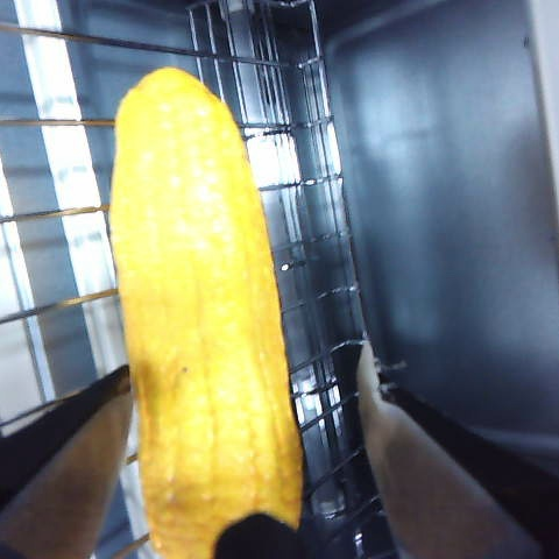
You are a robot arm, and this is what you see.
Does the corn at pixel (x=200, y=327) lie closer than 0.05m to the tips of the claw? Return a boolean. True
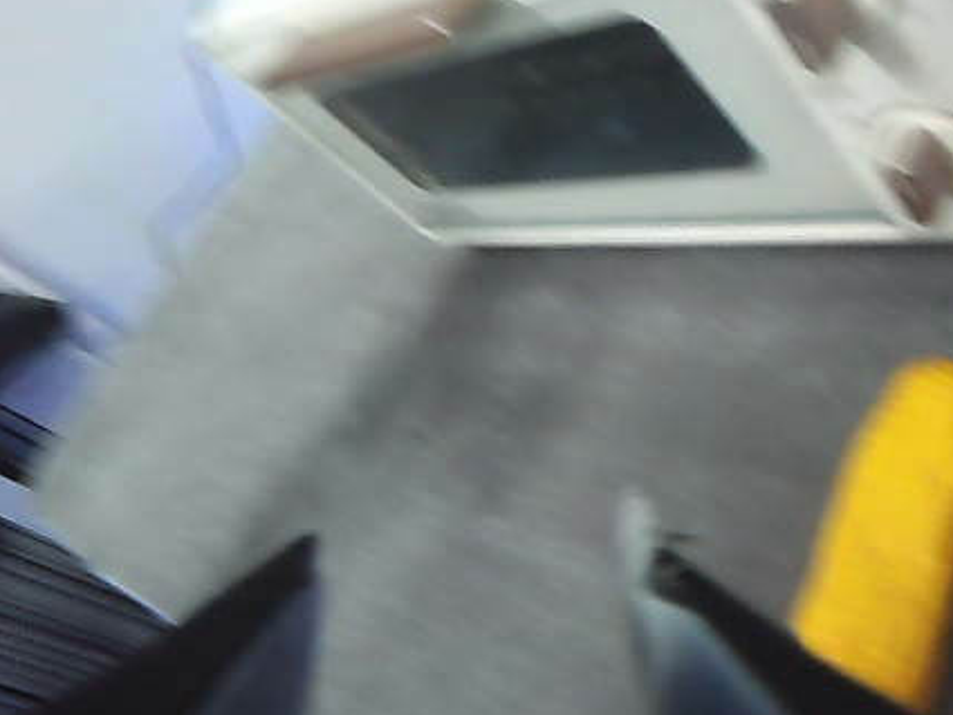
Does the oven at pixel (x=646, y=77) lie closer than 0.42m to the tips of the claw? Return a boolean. True
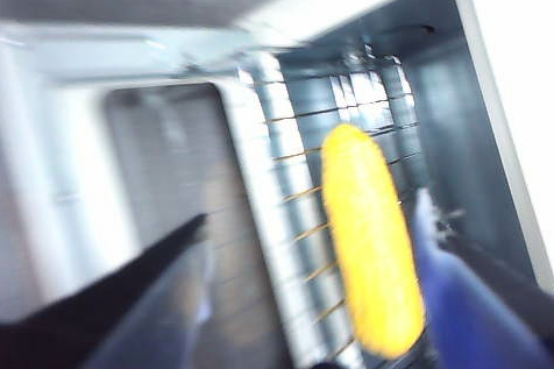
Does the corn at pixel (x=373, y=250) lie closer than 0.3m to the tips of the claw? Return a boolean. True
